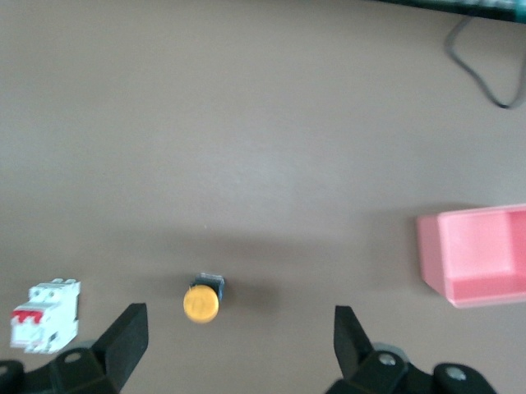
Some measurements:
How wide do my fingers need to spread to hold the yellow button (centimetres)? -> 3.8
